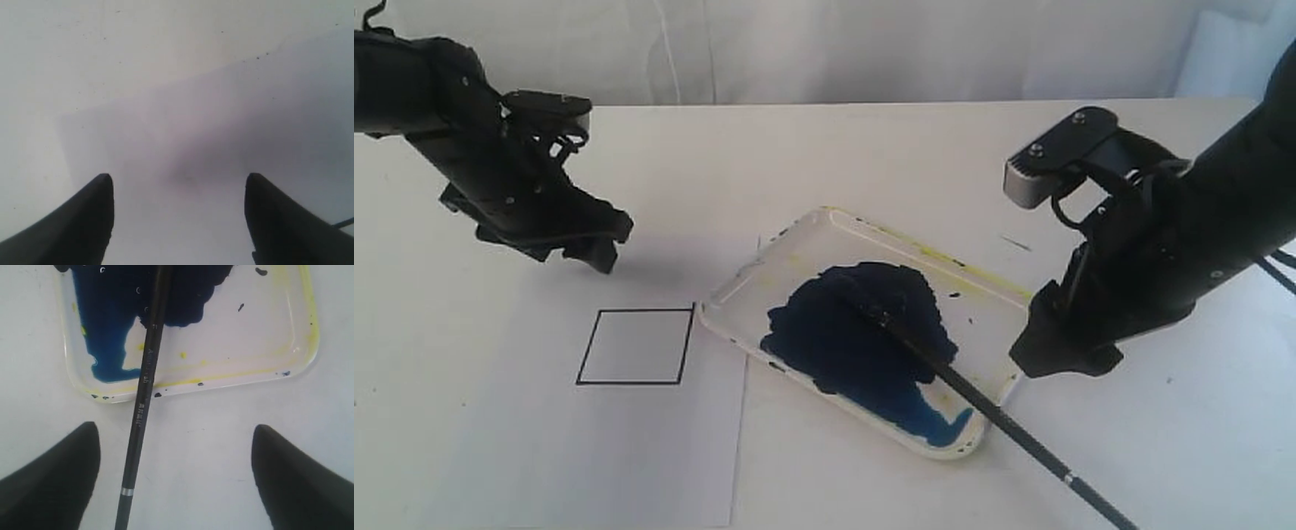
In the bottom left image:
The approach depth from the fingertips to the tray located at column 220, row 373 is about 11.5 centimetres.
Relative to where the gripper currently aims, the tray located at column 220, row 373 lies 3.9 centimetres right and 0.2 centimetres up.
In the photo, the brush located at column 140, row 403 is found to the left of the gripper.
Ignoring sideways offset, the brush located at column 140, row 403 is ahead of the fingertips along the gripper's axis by 9.6 centimetres.
